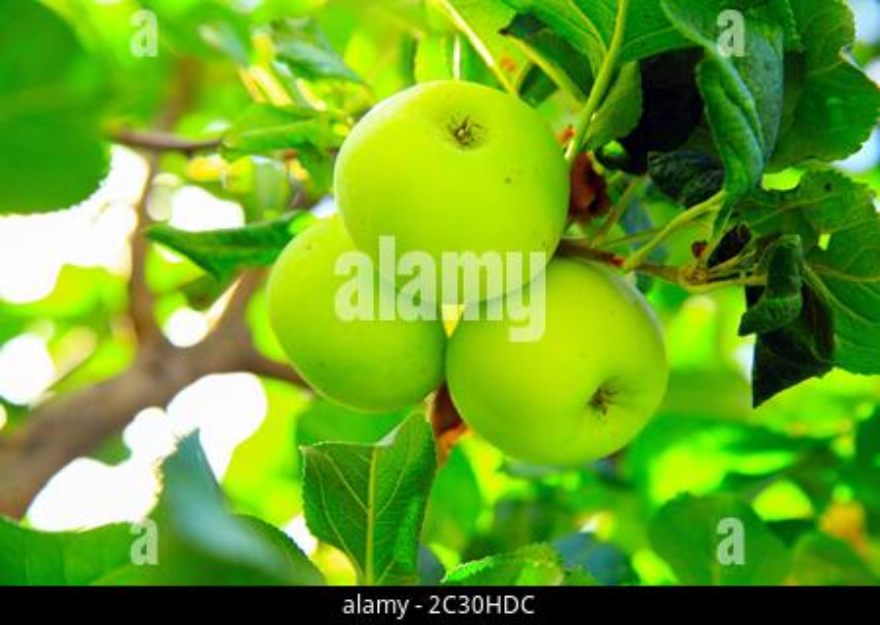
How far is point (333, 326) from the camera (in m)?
0.545
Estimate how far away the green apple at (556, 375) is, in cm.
52.9
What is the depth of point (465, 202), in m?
0.505
